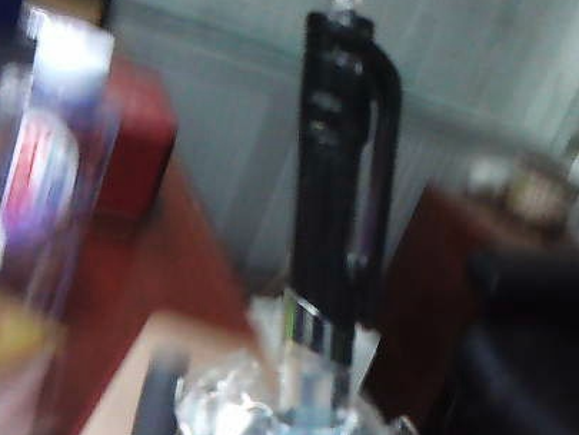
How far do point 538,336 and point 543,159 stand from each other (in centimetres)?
65.2

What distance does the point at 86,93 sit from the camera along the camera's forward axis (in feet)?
1.048

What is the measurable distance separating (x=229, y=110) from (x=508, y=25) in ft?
2.384

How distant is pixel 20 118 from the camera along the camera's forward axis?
306mm

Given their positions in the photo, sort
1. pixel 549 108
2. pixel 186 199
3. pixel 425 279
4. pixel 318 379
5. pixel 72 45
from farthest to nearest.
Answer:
1. pixel 549 108
2. pixel 425 279
3. pixel 186 199
4. pixel 72 45
5. pixel 318 379

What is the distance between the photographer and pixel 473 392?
41.20 inches

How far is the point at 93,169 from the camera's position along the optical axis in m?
0.332

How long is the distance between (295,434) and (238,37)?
134.0 centimetres

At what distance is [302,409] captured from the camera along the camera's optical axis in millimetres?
91

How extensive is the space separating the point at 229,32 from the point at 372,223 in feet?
4.354

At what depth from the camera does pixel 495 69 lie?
5.201 feet

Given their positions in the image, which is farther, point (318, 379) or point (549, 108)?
point (549, 108)

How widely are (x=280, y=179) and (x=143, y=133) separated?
99.0 centimetres

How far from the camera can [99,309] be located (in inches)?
17.68

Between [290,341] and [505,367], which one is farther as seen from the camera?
[505,367]

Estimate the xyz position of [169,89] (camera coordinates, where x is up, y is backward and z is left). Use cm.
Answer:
(26.1, -134.4, 24.2)

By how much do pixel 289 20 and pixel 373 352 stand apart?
790 millimetres

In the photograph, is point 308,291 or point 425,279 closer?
point 308,291

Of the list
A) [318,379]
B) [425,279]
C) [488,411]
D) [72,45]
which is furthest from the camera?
[425,279]

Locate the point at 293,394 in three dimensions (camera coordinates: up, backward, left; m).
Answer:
(-0.024, -0.093, -0.001)

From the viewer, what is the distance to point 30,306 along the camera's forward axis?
0.345 meters

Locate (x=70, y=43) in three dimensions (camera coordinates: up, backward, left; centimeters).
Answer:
(8.0, -30.9, 10.0)

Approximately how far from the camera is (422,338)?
145.6cm
